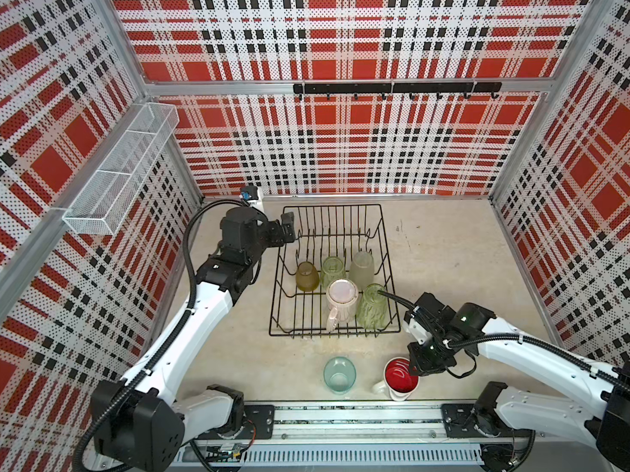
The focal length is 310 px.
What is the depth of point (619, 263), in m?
0.73
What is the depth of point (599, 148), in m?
0.79
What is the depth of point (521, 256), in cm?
111.5
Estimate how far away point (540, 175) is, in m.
1.01
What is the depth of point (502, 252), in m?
1.07
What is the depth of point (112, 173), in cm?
74.2
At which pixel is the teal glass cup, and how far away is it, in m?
(339, 373), 0.816 m
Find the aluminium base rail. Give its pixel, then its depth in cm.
(371, 438), 73.6 cm
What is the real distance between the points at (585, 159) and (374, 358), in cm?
77.4
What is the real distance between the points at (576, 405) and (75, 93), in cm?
114.5
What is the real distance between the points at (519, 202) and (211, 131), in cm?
110.2
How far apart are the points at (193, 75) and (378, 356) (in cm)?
95.4
